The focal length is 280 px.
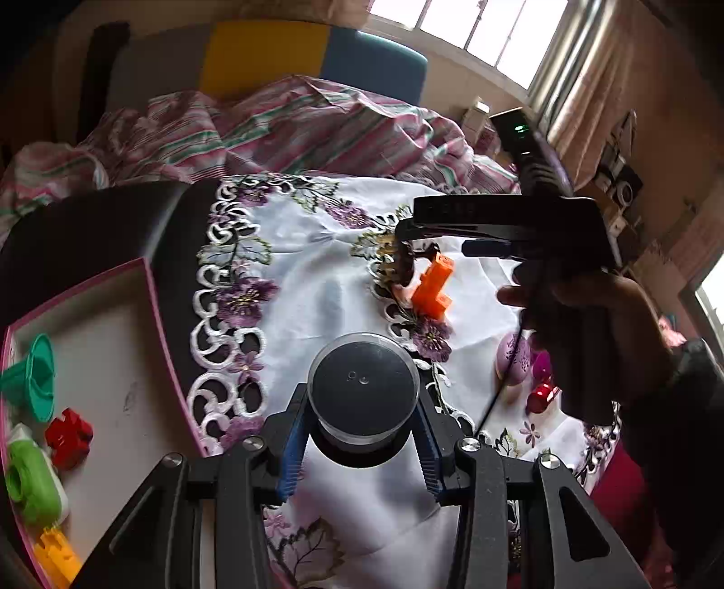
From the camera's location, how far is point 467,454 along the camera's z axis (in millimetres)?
68

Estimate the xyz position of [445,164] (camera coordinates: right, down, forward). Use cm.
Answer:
(18.7, -33.5, 52.4)

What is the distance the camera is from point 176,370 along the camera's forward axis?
0.172 meters

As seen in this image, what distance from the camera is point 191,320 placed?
20.1cm

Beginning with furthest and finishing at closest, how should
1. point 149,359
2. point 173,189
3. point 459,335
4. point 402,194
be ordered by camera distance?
point 402,194 → point 173,189 → point 459,335 → point 149,359

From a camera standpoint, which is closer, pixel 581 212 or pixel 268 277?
pixel 581 212

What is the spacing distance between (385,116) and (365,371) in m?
0.588

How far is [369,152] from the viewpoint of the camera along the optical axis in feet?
1.682

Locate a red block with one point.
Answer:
(70,437)

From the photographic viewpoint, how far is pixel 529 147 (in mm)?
128

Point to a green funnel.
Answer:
(35, 376)

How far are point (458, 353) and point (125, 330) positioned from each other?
0.314 m

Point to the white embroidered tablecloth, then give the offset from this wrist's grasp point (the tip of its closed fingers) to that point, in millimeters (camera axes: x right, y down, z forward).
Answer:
(326, 290), offset (-32, -61, 136)

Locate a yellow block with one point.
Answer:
(56, 550)

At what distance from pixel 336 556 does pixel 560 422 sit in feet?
0.912

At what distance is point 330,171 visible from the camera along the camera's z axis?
0.529m

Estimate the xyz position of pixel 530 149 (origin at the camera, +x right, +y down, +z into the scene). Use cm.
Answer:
(10.8, -10.6, 12.8)

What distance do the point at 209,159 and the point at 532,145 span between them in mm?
558

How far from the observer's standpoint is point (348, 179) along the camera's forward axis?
0.426 m

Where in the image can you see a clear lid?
(362, 389)

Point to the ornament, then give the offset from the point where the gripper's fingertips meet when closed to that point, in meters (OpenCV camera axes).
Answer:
(402, 267), offset (0.043, -0.084, 0.144)

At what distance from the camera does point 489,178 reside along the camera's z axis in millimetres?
558

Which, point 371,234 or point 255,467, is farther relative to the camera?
point 371,234
